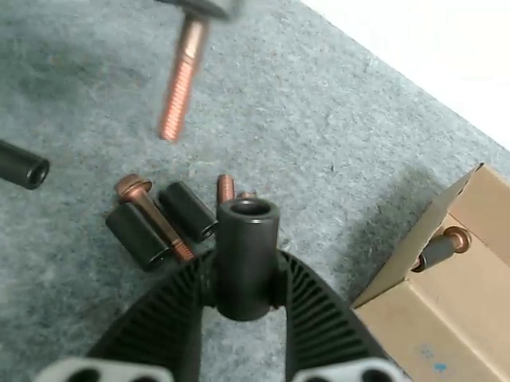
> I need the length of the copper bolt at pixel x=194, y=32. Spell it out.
four centimetres
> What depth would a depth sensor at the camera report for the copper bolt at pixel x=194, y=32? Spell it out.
twelve centimetres
